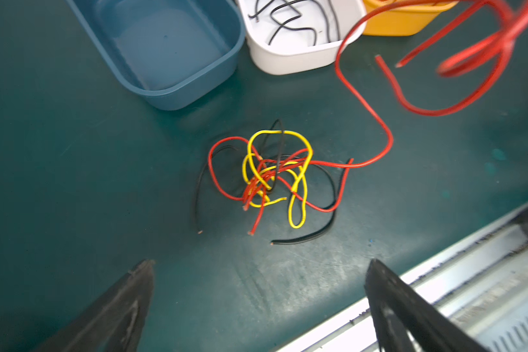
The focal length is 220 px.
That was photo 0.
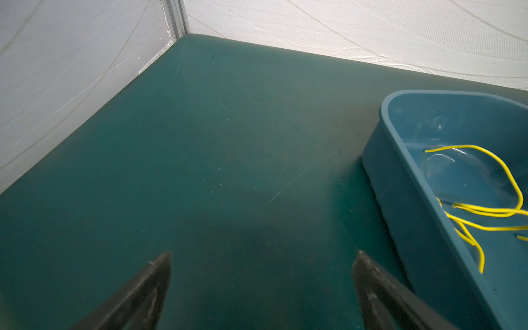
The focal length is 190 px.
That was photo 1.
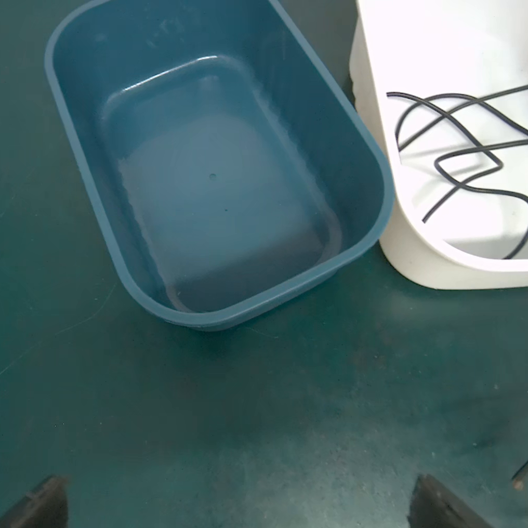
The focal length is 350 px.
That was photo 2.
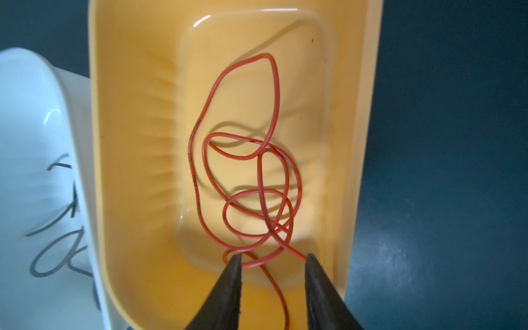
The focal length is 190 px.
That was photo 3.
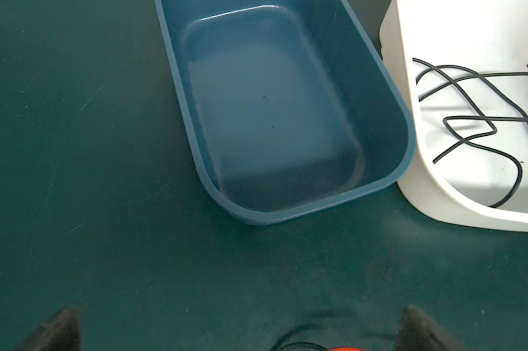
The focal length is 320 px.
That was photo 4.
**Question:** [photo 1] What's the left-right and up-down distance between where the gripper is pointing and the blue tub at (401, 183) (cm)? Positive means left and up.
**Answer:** (-10.9, 0.9)

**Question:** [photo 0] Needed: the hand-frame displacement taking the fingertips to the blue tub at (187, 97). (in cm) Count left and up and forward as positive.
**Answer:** (8.6, 2.1, 21.5)

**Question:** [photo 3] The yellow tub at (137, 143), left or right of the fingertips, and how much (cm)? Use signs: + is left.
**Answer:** 10.3

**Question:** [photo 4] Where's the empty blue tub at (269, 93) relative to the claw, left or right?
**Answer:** right

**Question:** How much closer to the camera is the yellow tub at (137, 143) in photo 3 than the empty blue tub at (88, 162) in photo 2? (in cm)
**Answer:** 7.2

